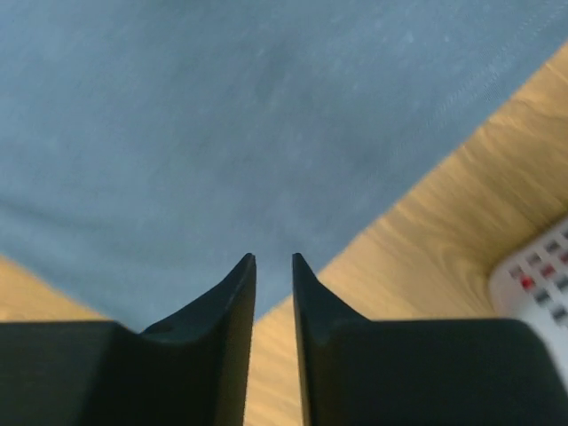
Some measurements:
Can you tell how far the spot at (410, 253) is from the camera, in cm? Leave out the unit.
20.6
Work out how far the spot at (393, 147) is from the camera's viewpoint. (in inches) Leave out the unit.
7.0
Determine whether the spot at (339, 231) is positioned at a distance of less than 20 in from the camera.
yes
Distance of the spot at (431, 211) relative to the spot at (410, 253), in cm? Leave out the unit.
2.8
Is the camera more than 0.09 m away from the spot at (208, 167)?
yes
